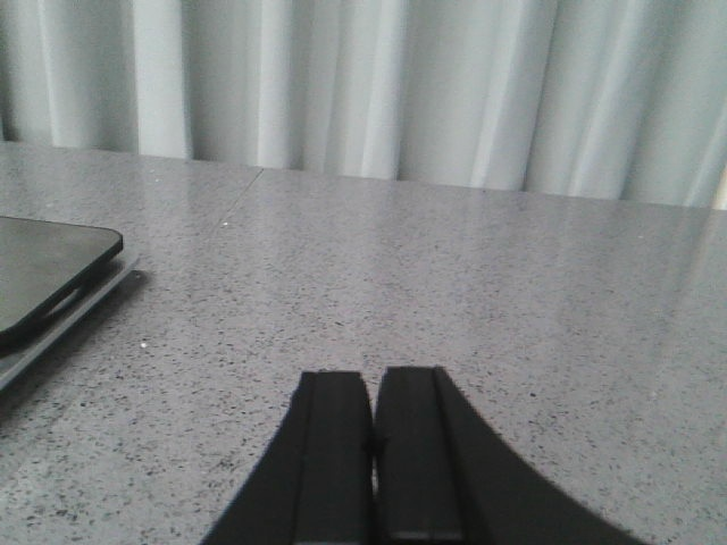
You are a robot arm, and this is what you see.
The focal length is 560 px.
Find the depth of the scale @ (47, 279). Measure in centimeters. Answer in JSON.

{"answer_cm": 31.8}

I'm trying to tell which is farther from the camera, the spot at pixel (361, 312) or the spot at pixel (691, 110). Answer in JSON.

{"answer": "spot at pixel (691, 110)"}

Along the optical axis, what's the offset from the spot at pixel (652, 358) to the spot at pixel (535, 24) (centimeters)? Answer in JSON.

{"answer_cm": 26.3}

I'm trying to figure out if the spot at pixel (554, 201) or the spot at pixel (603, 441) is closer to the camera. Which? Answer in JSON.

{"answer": "spot at pixel (603, 441)"}

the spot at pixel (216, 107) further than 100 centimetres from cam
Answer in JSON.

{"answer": false}

